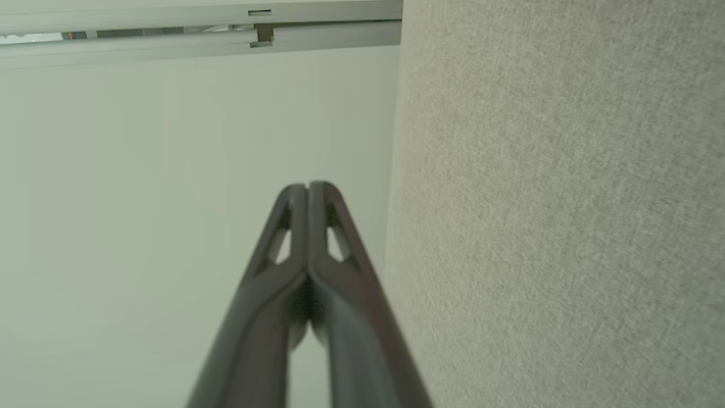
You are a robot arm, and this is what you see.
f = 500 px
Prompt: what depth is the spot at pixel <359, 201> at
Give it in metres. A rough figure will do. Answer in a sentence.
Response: The range from the camera to the spot at pixel <359, 201> is 0.96 metres.

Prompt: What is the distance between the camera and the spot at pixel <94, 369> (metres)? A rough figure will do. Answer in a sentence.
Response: The depth of the spot at pixel <94, 369> is 1.08 metres.

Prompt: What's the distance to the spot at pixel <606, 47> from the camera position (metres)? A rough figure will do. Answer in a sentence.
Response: Seen from the camera, the spot at pixel <606, 47> lies at a depth of 0.19 metres.

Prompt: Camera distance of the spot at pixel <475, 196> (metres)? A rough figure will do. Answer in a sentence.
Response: The spot at pixel <475, 196> appears at a camera distance of 0.31 metres.

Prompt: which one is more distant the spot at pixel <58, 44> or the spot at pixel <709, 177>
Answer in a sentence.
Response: Of the spot at pixel <58, 44> and the spot at pixel <709, 177>, the one sitting further away is the spot at pixel <58, 44>.

